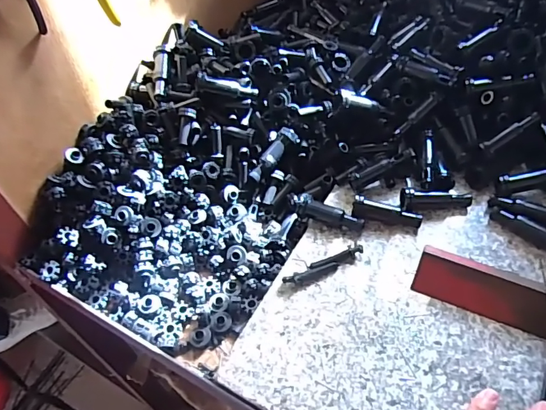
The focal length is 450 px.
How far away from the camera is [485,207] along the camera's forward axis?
448 mm

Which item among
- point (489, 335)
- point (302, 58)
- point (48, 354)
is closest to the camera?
point (489, 335)

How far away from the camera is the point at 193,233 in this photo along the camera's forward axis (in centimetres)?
45.3

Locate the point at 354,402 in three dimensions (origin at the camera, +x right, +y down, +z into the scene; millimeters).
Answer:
(62, 150, 343)

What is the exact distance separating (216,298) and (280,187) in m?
0.14

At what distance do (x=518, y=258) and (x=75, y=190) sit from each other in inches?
16.67

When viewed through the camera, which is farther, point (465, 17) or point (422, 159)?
point (465, 17)

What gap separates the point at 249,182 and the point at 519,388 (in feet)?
1.01

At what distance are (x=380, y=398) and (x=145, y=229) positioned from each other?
0.26 metres

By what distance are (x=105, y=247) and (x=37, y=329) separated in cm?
89.8

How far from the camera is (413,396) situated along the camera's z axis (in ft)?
1.13

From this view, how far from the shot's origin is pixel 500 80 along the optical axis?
1.477 ft

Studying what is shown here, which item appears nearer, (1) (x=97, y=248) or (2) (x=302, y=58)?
(1) (x=97, y=248)

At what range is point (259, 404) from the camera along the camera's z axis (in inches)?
13.67

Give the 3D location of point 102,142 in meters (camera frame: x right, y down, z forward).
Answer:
(-0.176, -0.064, 0.465)

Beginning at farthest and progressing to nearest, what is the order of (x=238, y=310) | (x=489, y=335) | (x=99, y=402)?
(x=99, y=402) → (x=238, y=310) → (x=489, y=335)

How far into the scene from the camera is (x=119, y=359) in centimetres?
71.3

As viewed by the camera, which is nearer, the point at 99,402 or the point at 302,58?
the point at 302,58

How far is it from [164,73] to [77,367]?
3.332ft

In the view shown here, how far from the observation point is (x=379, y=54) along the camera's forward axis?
0.51 metres

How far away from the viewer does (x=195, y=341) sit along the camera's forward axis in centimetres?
39.7

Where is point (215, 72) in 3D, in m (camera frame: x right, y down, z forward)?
(-0.064, -0.149, 0.506)

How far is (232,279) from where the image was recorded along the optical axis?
0.44 m
